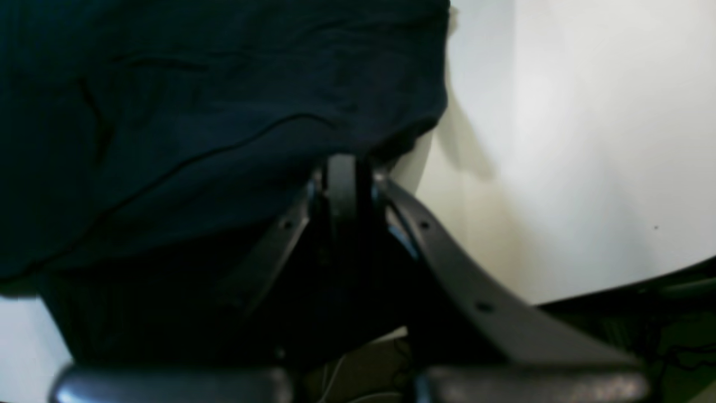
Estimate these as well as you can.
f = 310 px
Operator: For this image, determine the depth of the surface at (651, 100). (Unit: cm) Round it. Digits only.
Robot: 27
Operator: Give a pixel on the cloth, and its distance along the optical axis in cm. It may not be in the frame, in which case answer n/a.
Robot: (196, 101), 21 centimeters
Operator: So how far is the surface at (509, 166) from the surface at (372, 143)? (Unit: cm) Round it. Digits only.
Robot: 11
